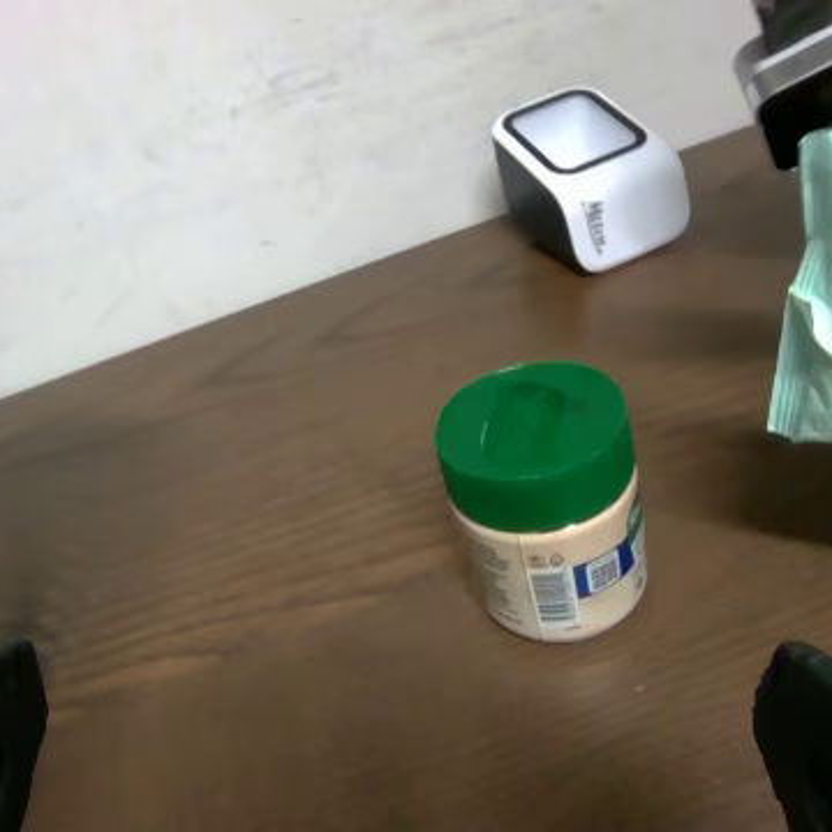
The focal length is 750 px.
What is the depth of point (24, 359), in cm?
58.4
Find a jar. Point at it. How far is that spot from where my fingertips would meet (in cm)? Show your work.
Where the fingertips would meet: pixel (386, 682), depth ≈ 9.5 cm
Jar: pixel (535, 442), depth ≈ 24.6 cm
Ahead = object depth - fingertip depth = 24.6 - 9.5 = 15.1 cm
Right of the fingertips ≈ 4.7 cm
Down from the fingertips ≈ -2.5 cm
Total distance = √(ahead² + right² + down²) = √(15.1² + 4.7² + (-2.5)²) = 16.0 cm
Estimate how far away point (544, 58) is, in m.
0.564
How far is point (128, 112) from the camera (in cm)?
51.7
